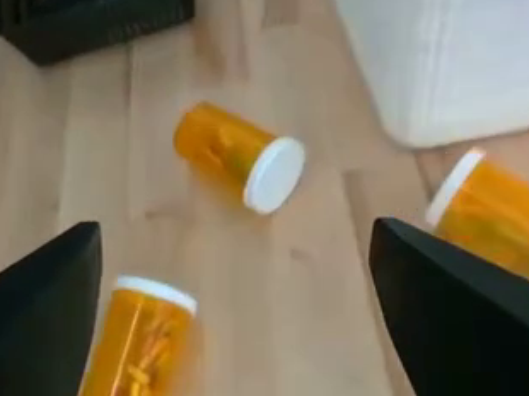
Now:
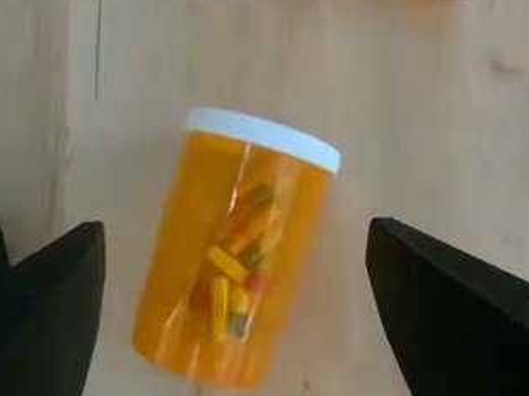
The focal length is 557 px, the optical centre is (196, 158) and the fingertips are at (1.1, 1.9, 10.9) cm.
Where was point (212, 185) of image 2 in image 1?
[128, 323]
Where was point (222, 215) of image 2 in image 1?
[134, 344]
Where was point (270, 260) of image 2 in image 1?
[161, 371]
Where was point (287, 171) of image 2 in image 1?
[171, 314]
